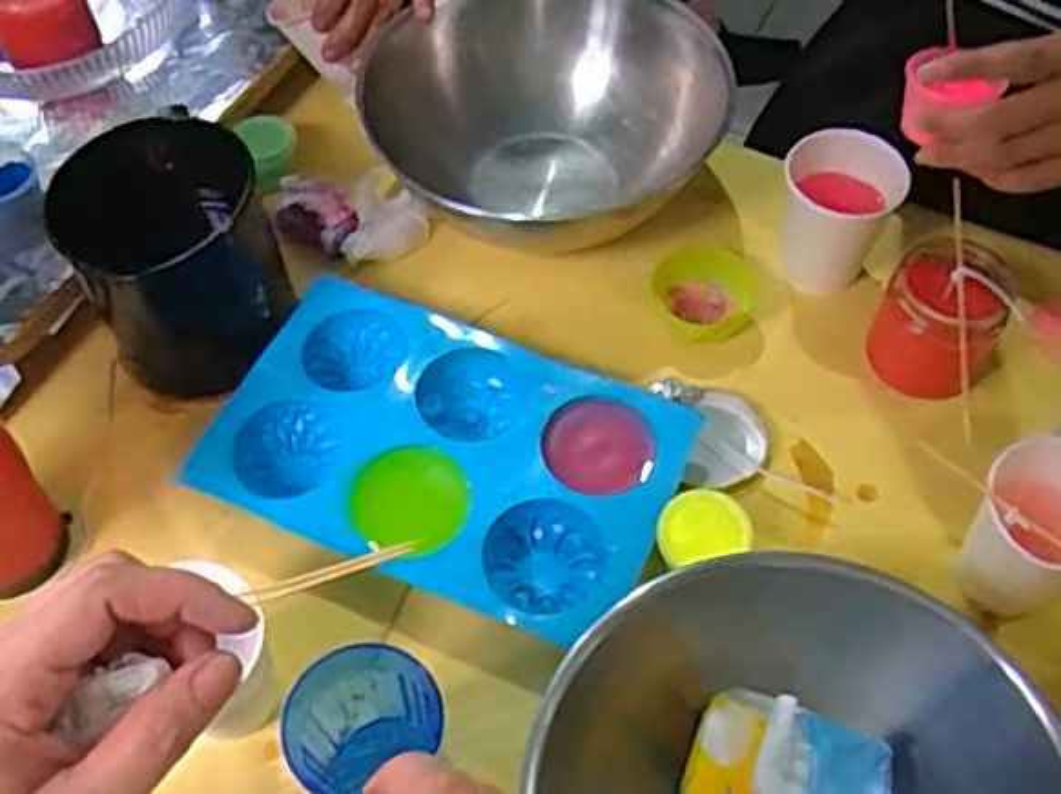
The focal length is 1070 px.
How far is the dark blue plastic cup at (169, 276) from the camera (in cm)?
64.9
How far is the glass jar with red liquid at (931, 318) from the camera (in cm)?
63.6
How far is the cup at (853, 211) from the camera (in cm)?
69.0
